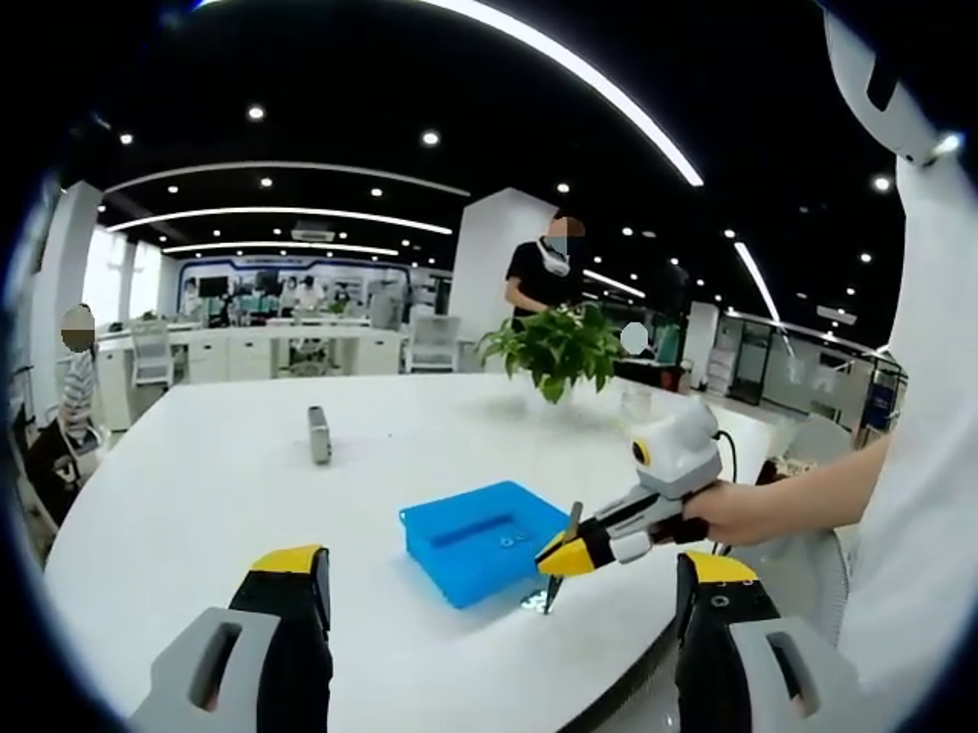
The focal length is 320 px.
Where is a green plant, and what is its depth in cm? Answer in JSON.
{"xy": [566, 344], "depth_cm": 77.7}
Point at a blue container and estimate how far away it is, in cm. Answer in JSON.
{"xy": [477, 541], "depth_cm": 36.2}
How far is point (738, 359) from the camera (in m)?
4.621
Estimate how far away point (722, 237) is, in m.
2.984
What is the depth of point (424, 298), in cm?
542.7
